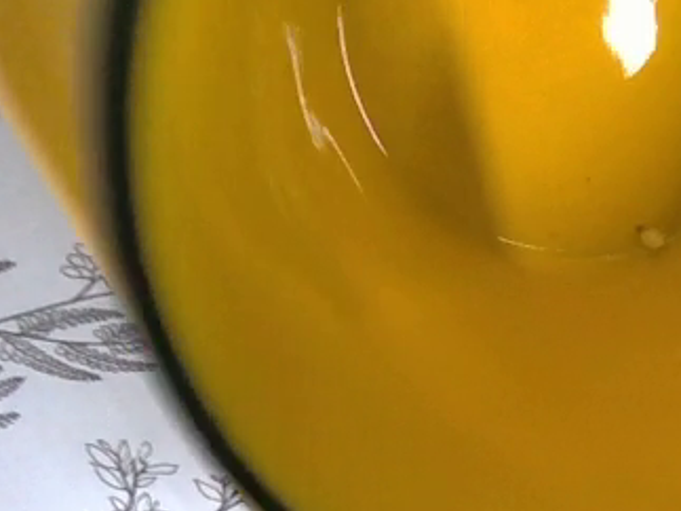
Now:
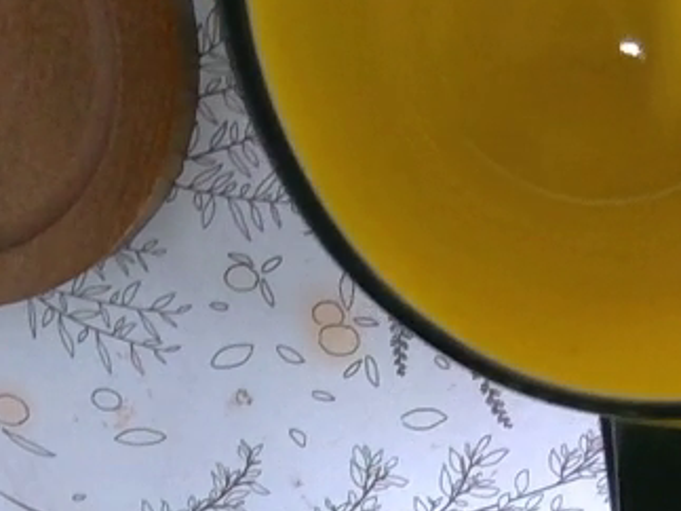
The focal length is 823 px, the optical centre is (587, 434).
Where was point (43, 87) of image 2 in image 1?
out of view
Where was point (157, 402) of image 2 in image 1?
out of view
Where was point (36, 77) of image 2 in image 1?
out of view
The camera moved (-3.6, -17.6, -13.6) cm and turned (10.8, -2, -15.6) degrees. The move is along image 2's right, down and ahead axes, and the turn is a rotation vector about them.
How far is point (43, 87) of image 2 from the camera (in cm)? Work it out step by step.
Same point in image 1: out of view, so can't triangulate
Depth: about 14.8 cm
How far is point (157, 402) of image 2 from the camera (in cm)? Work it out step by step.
Same point in image 1: out of view, so can't triangulate
Depth: about 18.8 cm
